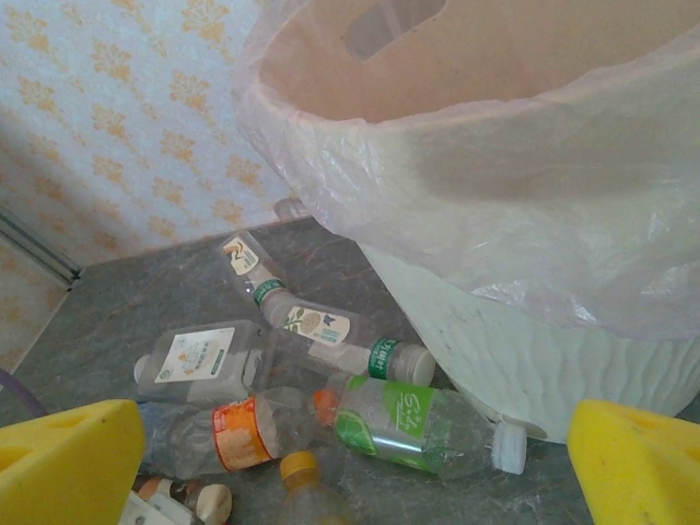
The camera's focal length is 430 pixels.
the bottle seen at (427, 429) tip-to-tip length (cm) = 18
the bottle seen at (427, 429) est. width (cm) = 6
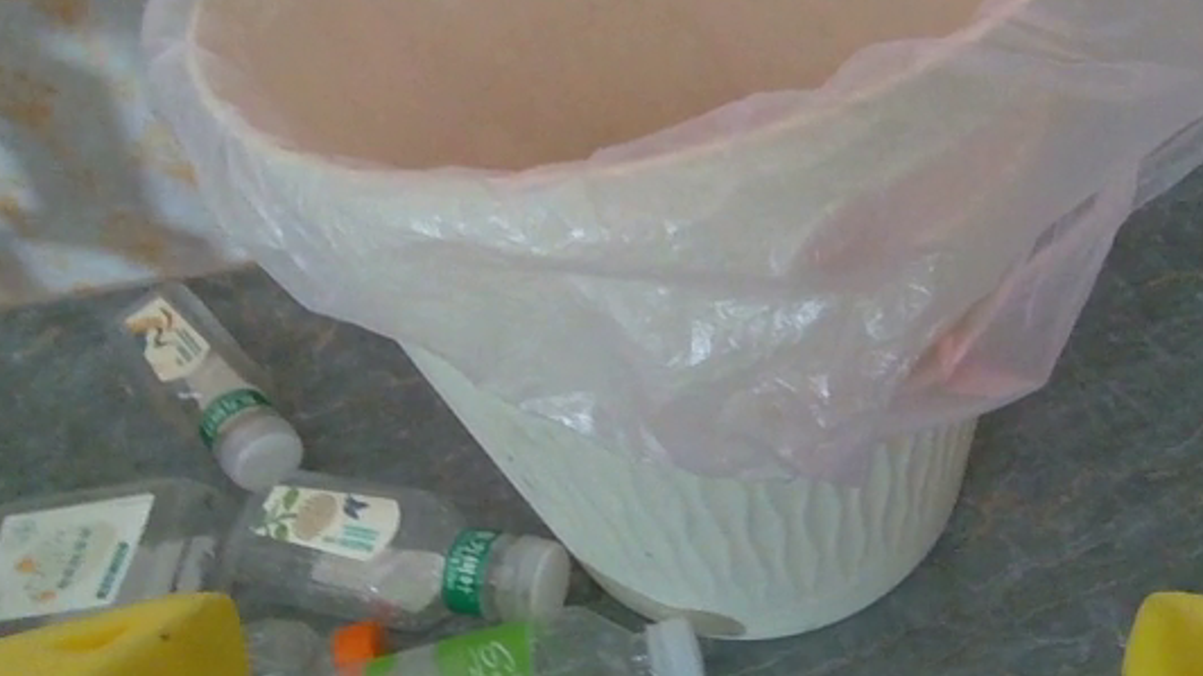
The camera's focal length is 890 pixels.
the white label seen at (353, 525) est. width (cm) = 3
